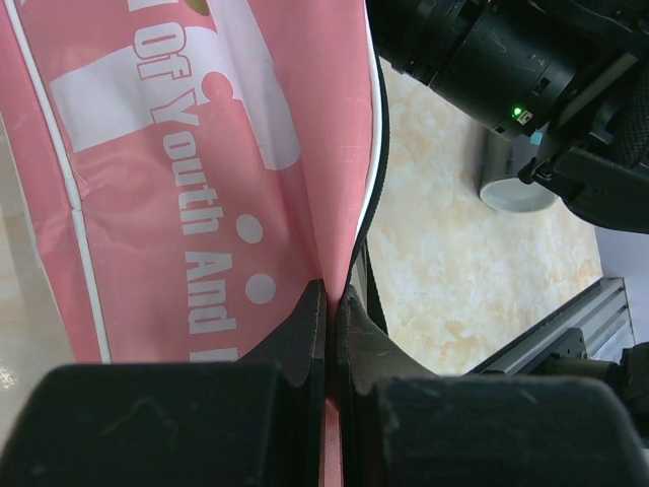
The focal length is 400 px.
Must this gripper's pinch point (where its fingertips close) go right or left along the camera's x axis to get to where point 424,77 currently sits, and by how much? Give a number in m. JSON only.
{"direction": "right", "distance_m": 0.045}

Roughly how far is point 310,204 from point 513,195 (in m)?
0.310

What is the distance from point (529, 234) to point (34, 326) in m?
0.459

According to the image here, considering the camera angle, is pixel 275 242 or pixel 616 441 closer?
pixel 616 441

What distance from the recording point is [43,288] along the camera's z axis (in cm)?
16.9

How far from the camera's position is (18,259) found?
0.541 feet

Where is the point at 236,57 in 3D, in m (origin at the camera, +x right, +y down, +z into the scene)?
(-0.037, -0.074, 0.155)

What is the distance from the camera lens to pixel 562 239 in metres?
0.509

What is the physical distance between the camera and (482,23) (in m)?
0.162

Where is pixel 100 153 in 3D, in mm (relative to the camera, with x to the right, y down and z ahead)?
(-101, -40, 173)

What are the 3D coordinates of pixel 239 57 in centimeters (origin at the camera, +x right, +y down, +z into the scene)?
(-3.5, -7.3, 15.5)

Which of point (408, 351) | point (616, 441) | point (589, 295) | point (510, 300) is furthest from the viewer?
point (589, 295)

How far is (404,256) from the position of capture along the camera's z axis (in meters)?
0.315

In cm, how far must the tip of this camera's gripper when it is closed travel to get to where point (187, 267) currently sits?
6.8

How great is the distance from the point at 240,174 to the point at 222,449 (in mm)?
138

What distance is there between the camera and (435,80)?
0.188 meters

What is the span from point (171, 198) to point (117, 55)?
0.064 m

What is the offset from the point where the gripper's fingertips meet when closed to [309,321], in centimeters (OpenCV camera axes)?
(-0.6, 0.1, -4.5)

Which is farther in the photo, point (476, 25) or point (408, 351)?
point (408, 351)

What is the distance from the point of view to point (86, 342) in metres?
0.170

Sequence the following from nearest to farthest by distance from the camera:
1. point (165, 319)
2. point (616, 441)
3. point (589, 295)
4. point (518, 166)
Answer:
point (616, 441), point (165, 319), point (518, 166), point (589, 295)

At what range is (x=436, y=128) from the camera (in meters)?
0.361

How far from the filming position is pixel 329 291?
125 mm

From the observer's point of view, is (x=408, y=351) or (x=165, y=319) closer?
(x=165, y=319)

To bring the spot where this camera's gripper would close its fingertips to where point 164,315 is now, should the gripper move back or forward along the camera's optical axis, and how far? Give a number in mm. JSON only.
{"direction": "forward", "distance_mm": 27}

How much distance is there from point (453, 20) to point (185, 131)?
12.2 cm

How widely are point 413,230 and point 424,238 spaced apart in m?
0.015
